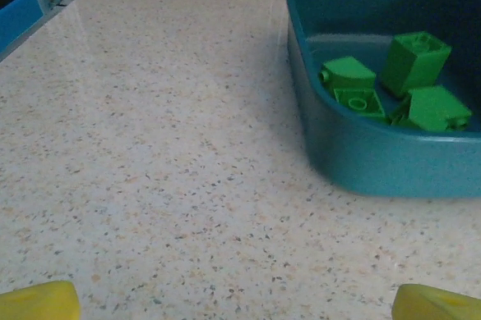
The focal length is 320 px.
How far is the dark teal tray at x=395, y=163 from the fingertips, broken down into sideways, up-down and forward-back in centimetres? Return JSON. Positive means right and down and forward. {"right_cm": 8.5, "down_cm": -0.5, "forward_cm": 9.0}
